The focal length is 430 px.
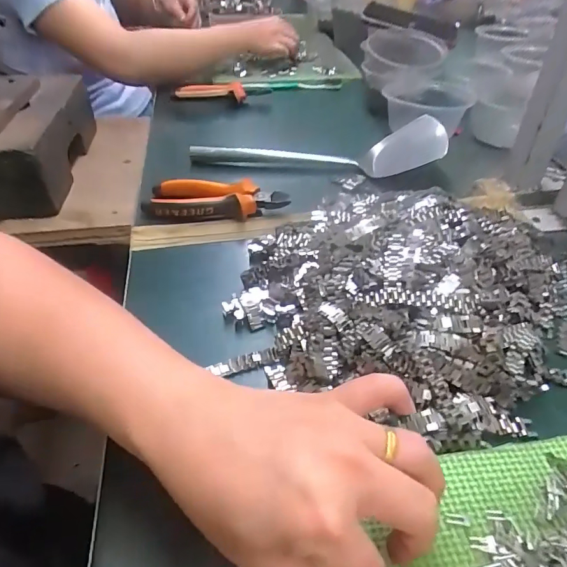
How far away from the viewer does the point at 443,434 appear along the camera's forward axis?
26.8 centimetres

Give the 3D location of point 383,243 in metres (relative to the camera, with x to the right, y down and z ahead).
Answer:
(0.082, -0.033, 0.356)

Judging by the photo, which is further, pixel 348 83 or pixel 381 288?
pixel 348 83

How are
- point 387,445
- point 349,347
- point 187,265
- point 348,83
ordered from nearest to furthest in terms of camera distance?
point 387,445
point 349,347
point 187,265
point 348,83

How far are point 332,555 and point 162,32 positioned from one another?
0.882 metres

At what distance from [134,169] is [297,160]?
21.5 centimetres

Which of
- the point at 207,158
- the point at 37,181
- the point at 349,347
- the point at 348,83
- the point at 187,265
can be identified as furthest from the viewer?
the point at 348,83

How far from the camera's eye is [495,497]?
0.795ft

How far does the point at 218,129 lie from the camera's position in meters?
0.699

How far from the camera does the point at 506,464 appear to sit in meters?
0.256

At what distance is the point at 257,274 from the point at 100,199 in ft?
0.847

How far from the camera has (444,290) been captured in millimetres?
317

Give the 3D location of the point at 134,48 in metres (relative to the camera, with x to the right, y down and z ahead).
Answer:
(-0.294, -0.465, 0.858)

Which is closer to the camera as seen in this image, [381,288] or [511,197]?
[381,288]

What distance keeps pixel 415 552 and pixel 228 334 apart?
200mm

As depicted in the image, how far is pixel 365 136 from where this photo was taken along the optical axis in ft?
2.387

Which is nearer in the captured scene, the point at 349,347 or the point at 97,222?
the point at 349,347

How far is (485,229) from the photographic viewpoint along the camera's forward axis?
0.389 m

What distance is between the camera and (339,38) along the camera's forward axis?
1012mm

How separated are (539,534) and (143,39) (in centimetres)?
93.2

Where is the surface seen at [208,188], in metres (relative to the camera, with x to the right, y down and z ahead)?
(-0.081, -0.102, 0.467)

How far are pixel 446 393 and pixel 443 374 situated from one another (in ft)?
0.040

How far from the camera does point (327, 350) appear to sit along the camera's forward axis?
0.989 ft
